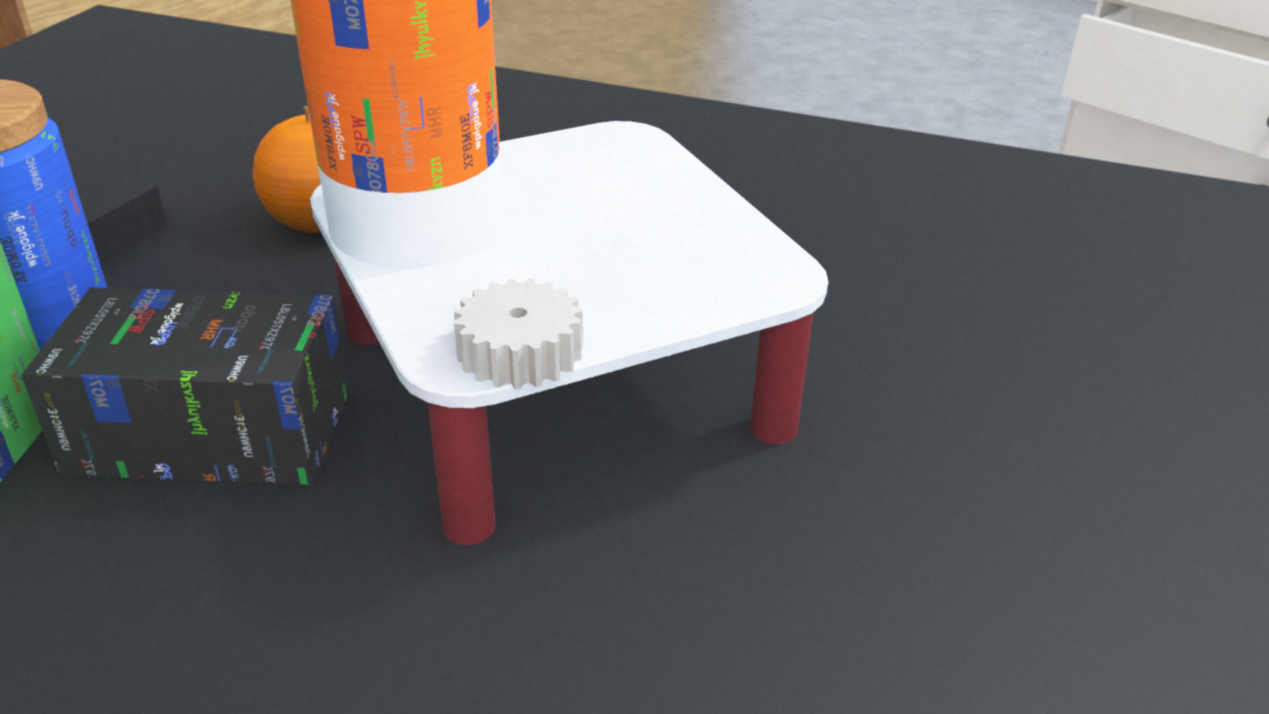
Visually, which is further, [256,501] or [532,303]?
[256,501]

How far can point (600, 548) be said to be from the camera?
522 mm

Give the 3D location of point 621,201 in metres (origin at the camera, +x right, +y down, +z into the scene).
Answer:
(-0.007, -0.082, 0.598)

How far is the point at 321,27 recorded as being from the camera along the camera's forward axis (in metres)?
0.479

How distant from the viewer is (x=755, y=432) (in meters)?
0.587

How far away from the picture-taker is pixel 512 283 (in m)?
0.495

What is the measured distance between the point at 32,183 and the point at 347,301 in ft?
0.548

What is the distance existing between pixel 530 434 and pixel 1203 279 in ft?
1.465

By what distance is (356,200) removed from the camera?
52.5 centimetres

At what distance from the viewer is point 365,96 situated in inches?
19.31

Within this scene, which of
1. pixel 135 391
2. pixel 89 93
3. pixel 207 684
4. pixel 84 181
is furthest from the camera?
pixel 89 93

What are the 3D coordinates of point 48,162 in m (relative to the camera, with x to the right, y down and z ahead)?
(-0.302, -0.100, 0.582)

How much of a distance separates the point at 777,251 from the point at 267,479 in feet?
0.898

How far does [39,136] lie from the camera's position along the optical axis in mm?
580

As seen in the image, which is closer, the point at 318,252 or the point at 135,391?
the point at 135,391

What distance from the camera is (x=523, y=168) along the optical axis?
627 millimetres

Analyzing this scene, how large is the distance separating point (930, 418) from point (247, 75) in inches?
26.12

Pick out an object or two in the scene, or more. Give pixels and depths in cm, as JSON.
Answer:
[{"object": "box", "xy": [191, 385], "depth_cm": 51.9}]
